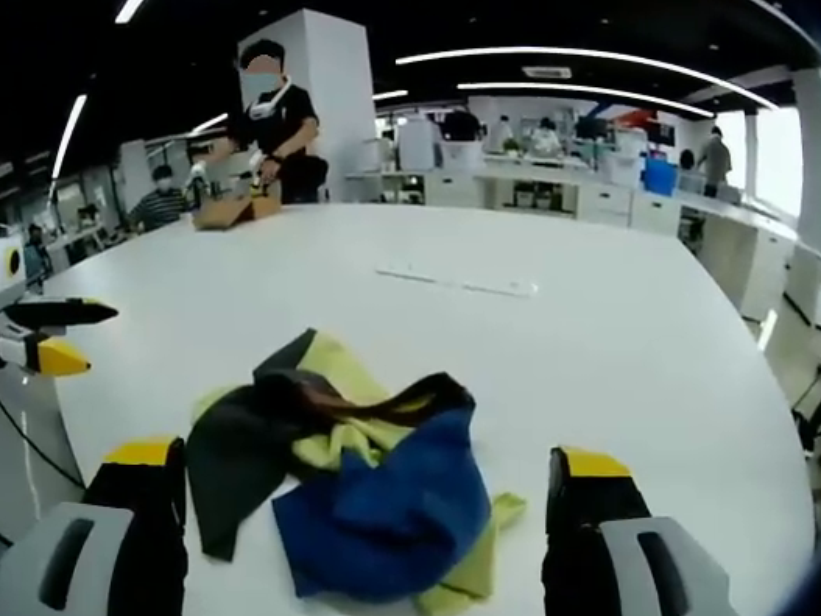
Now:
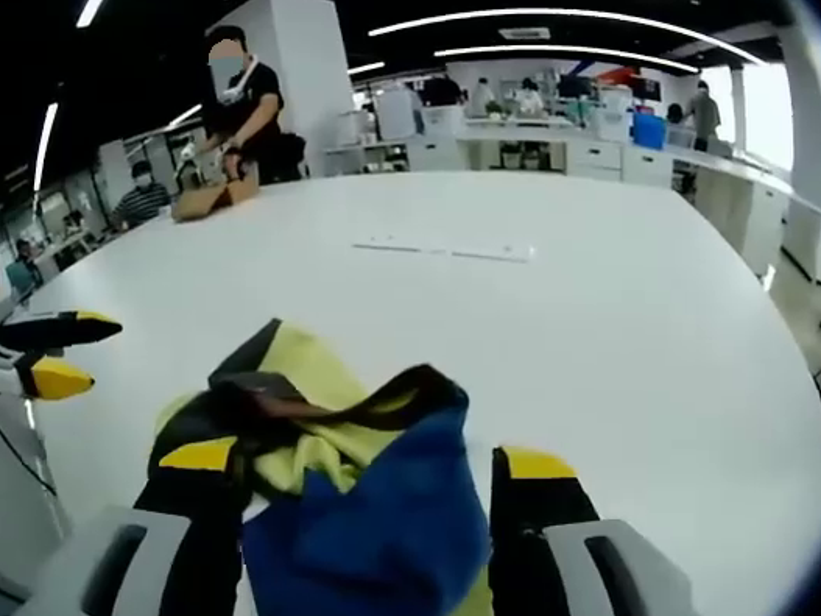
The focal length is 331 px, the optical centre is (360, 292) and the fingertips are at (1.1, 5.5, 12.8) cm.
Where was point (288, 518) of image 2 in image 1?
[325, 488]
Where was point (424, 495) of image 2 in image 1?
[438, 474]
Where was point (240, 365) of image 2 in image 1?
[284, 363]
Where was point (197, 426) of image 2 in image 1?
[234, 413]
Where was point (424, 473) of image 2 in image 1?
[438, 458]
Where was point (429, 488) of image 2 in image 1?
[441, 470]
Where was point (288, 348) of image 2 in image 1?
[322, 354]
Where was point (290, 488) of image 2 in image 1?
[326, 465]
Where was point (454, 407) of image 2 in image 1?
[462, 408]
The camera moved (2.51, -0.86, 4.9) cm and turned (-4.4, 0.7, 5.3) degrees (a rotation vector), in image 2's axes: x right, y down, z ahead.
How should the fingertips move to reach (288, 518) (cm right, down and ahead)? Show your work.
Same point in image 1: (325, 488)
Lens distortion: too large to triangulate
Estimated depth ≈ 15.6 cm
Right of the camera ≈ -4.1 cm
Down from the camera ≈ 13.1 cm
Offset = (right, down, depth) − fingertips = (-4.1, 13.1, 15.6) − (1.1, 5.5, 12.8) = (-5.2, 7.6, 2.8) cm
If I closed now, would that point be between the fingertips? no
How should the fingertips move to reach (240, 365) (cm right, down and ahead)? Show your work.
Same point in image 1: (284, 363)
Lens distortion: too large to triangulate
Estimated depth ≈ 26.8 cm
Right of the camera ≈ -10.3 cm
Down from the camera ≈ 6.3 cm
Offset = (right, down, depth) − fingertips = (-10.3, 6.3, 26.8) − (1.1, 5.5, 12.8) = (-11.4, 0.8, 14.0) cm
If I closed now, would that point be between the fingertips? no
